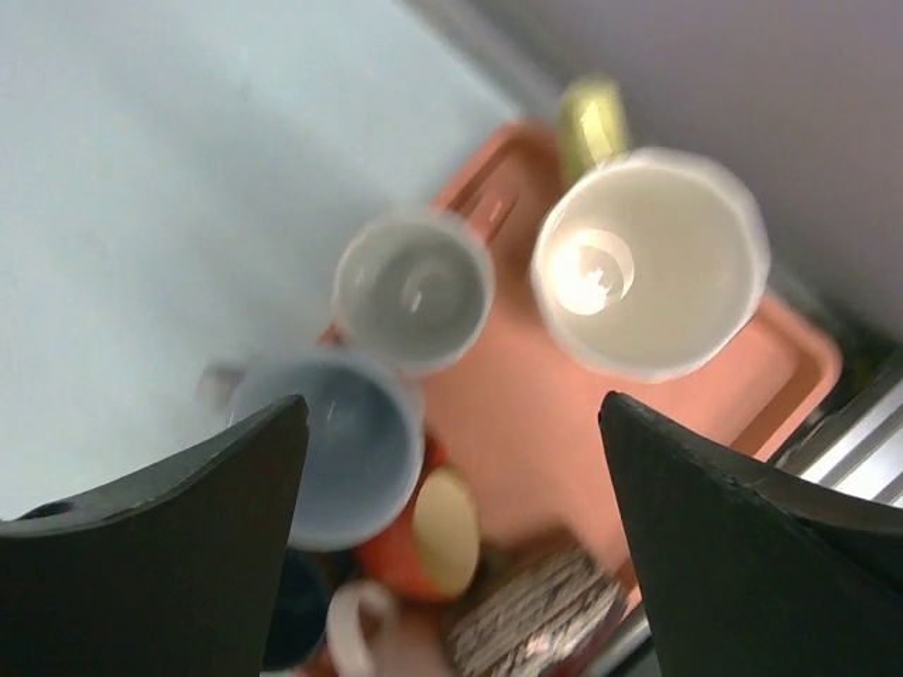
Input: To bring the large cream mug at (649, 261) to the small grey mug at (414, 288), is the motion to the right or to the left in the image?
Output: Left
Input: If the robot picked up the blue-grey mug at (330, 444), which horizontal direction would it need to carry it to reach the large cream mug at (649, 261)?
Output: Right
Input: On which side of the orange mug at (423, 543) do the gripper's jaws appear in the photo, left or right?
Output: Right
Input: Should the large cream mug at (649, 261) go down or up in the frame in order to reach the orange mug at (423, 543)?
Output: Down
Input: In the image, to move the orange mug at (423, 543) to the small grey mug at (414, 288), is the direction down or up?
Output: Up
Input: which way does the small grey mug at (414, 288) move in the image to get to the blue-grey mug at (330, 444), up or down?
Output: Down
